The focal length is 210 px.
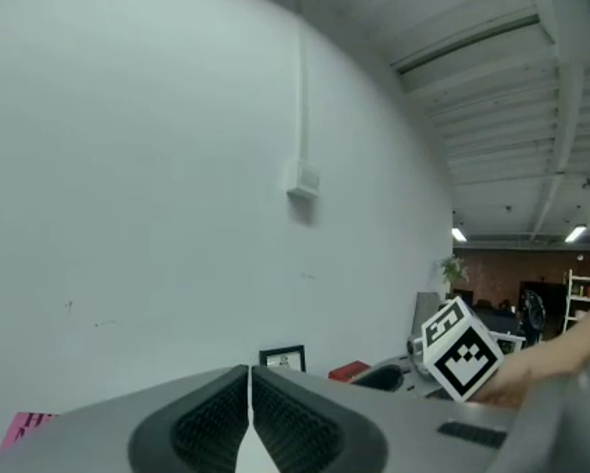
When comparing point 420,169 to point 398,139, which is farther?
point 420,169

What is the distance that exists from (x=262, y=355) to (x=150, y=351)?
0.278m

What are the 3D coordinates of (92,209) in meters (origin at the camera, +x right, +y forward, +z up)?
(-0.375, 0.285, 0.067)

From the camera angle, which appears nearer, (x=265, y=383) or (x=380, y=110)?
(x=265, y=383)

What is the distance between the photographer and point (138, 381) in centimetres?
29.5

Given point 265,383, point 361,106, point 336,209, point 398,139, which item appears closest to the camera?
point 265,383

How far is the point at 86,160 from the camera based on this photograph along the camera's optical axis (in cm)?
28.0

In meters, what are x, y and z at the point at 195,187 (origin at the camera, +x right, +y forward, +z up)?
(-0.213, 0.427, 0.115)

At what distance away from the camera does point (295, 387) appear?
7.8 centimetres

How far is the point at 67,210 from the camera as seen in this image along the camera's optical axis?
9.91 inches

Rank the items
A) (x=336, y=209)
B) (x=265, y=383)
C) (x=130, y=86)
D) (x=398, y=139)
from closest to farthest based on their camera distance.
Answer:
(x=265, y=383) < (x=130, y=86) < (x=336, y=209) < (x=398, y=139)

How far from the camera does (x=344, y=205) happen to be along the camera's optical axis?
0.758 metres

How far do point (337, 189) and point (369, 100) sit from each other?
623mm

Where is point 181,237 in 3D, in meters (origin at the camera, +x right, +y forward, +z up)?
(-0.235, 0.398, 0.003)

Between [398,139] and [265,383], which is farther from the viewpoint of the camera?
[398,139]

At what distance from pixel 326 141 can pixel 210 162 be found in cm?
43.2

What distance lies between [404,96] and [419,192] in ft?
2.404

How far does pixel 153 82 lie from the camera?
0.373 meters

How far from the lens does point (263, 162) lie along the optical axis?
54.9cm

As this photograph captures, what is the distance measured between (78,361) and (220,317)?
326mm

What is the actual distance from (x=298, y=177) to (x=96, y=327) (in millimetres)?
586

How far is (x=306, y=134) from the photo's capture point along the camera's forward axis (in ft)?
2.183

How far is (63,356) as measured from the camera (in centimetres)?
20.5
